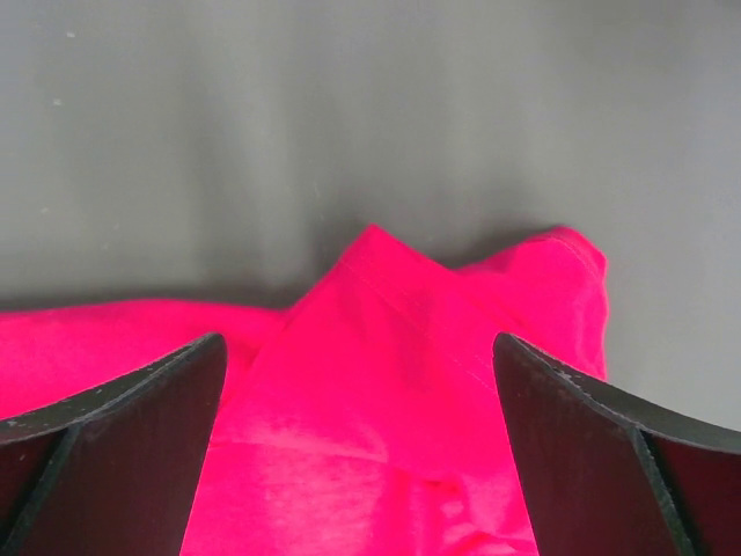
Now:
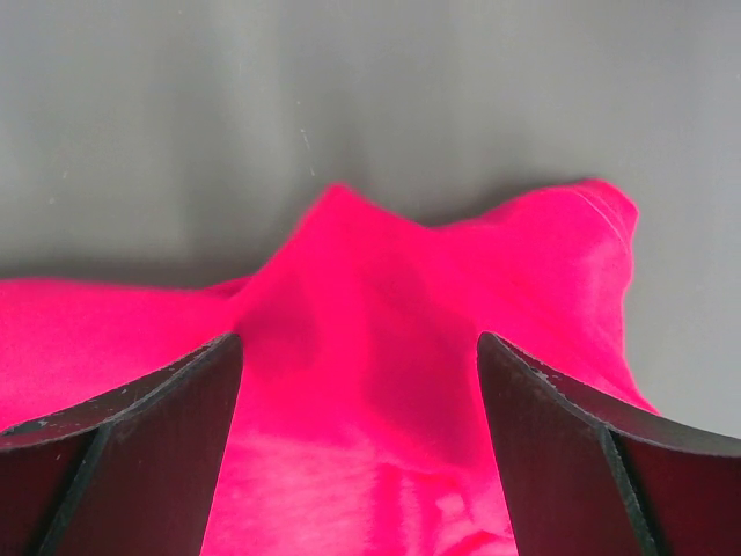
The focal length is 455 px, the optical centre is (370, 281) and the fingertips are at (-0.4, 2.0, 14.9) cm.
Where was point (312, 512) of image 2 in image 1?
[334, 514]
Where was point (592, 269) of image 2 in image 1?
[577, 308]
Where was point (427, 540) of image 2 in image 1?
[432, 540]
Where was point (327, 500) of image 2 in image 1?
[347, 504]
